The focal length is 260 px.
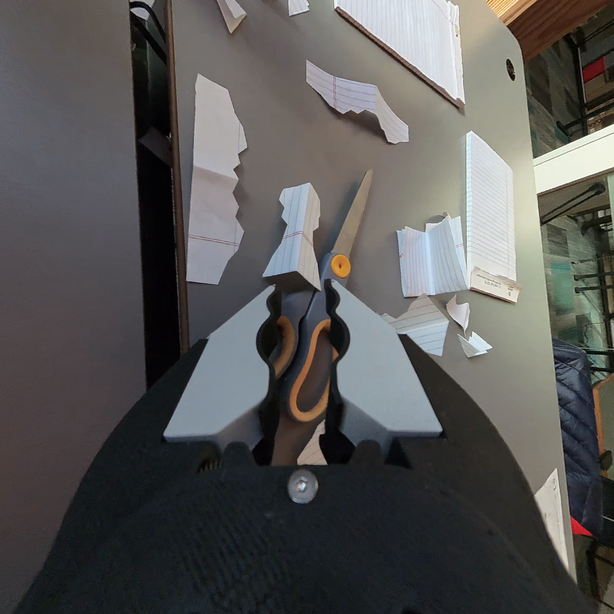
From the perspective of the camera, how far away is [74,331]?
116mm

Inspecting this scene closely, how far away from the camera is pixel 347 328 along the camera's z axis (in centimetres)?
9.8

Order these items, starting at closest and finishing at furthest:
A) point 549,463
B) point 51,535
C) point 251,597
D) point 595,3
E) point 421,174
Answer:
point 251,597 → point 51,535 → point 421,174 → point 549,463 → point 595,3

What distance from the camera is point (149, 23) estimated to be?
5.71 inches

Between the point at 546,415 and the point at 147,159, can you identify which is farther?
the point at 546,415

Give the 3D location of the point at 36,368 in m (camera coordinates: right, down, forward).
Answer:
(-0.114, 0.026, 0.108)

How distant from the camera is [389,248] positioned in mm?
236

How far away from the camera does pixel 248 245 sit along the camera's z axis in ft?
0.535

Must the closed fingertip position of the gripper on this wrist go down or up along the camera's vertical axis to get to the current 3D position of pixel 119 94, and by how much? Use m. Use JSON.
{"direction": "up", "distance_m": 0.095}

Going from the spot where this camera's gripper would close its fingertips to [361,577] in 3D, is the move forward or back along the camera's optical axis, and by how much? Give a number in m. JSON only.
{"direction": "back", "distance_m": 0.113}

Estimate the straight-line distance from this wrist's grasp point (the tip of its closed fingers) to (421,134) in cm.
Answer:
24.6

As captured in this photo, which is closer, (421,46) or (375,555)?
(375,555)

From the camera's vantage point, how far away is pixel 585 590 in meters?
2.453

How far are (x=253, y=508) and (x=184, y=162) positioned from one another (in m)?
0.166

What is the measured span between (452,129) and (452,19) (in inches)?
5.67

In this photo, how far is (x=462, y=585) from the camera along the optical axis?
0.128 ft

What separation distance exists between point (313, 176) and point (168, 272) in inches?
4.99

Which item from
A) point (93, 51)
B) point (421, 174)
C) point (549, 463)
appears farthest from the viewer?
point (549, 463)

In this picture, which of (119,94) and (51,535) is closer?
(51,535)

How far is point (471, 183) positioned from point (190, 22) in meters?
0.323

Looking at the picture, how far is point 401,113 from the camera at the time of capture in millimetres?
261

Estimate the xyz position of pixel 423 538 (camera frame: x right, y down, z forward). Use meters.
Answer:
(0.020, 0.039, 0.044)

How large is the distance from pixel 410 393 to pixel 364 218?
180 mm

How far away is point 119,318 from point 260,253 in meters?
0.084

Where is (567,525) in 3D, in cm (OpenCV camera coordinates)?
(43.2, 36.4, 42.8)

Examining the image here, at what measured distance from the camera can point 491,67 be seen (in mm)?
389

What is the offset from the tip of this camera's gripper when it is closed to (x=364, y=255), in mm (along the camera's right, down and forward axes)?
(50, -30, 65)
